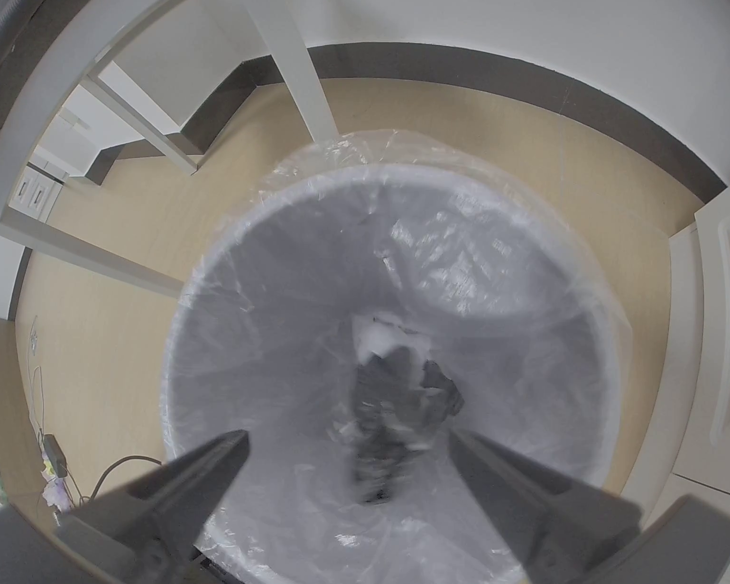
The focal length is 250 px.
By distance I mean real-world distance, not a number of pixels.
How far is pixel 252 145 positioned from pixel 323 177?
54.1cm

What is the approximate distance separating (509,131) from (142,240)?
89.0 centimetres

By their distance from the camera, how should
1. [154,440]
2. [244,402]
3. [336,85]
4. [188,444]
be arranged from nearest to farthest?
[188,444] → [244,402] → [154,440] → [336,85]

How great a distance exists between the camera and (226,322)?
0.132m

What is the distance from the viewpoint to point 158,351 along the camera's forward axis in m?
0.399

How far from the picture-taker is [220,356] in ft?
0.438

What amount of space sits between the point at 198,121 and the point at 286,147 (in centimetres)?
28.2

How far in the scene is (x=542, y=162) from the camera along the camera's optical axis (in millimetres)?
362

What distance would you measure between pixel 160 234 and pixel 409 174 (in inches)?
25.86

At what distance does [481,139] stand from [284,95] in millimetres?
505

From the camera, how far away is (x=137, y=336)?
423 millimetres

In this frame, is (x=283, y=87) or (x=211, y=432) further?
(x=283, y=87)

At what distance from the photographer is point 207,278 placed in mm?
117

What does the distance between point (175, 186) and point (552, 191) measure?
84.6cm

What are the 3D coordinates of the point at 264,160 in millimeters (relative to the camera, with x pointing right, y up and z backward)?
(-211, 288, -472)

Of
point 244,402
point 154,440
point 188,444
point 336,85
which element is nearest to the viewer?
point 188,444

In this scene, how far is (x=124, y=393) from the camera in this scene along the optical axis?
392 mm

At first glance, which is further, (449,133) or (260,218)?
(449,133)

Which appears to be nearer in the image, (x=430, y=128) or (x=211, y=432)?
(x=211, y=432)

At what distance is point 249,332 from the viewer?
0.481 feet

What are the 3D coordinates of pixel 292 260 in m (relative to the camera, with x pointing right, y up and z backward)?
(-0.043, 0.019, -0.142)

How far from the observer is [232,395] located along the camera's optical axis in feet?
0.455

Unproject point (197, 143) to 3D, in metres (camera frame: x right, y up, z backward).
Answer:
(-0.421, 0.394, -0.497)
